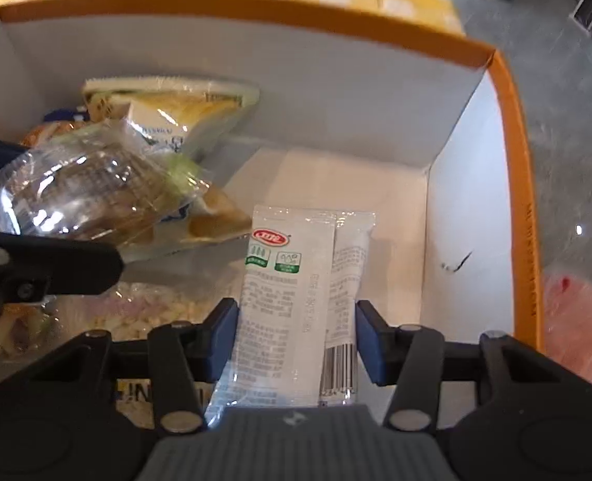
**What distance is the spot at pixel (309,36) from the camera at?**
16.5 centimeters

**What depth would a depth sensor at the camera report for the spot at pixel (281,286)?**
15.5 centimeters

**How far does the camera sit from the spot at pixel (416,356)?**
8.3 centimeters

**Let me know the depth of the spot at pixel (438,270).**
20.5 centimeters

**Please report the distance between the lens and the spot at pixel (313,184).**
24.7 centimeters

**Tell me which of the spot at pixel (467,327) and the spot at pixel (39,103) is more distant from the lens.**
the spot at pixel (39,103)

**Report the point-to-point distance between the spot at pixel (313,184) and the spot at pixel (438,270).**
9.5 centimeters

